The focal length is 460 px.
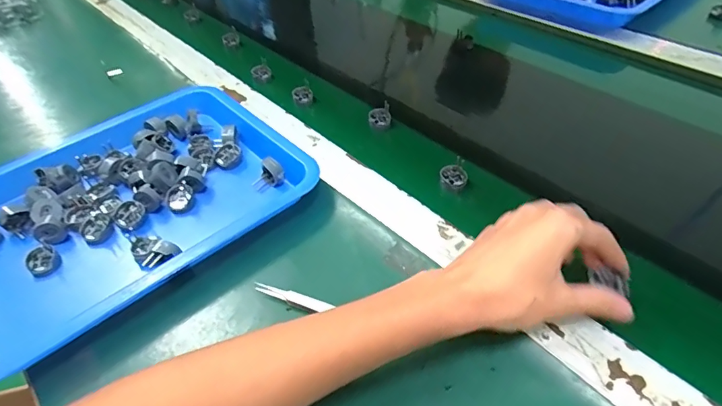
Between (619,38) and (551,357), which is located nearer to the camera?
(551,357)

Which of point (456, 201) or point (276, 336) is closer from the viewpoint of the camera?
point (276, 336)

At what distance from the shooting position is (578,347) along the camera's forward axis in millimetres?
337

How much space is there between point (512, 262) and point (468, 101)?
104.4 centimetres

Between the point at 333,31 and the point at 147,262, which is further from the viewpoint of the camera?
the point at 333,31

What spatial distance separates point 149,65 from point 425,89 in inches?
35.92

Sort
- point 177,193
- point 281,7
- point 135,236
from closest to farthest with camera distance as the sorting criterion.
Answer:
point 135,236, point 177,193, point 281,7

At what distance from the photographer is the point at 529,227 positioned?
1.029 ft

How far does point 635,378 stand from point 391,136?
1.207ft

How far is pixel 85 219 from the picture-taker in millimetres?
451

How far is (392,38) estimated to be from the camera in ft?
4.99

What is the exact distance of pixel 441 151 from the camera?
1.987 ft

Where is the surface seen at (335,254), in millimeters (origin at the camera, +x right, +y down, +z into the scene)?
(-23, 46, 415)

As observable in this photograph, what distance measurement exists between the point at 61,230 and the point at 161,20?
70.3 cm

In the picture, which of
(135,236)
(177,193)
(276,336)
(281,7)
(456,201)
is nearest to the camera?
(276,336)

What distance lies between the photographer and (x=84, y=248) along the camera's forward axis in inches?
17.44

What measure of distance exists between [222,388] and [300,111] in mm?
442

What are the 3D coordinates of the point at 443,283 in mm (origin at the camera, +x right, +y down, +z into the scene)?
(52, 51, 296)

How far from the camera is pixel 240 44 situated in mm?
757

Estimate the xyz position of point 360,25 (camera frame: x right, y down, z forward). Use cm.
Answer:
(-0.1, -54.0, 141.8)

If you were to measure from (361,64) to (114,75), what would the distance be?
0.93 metres

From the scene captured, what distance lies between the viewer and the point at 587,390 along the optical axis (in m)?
0.31

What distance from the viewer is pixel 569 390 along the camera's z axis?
1.029 feet
